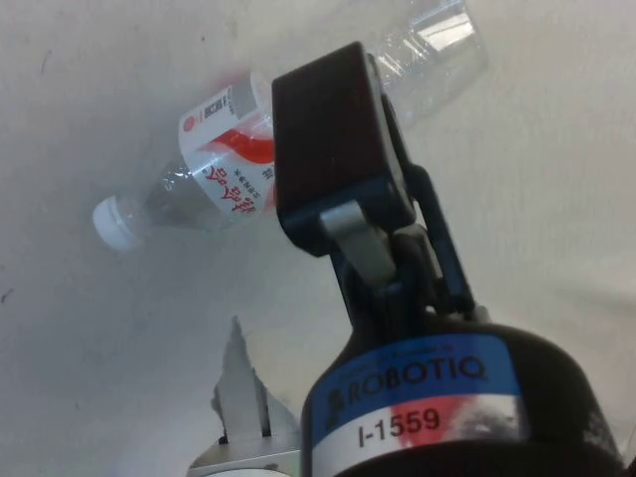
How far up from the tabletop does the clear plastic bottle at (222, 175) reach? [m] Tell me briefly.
Its top is 0.064 meters up.
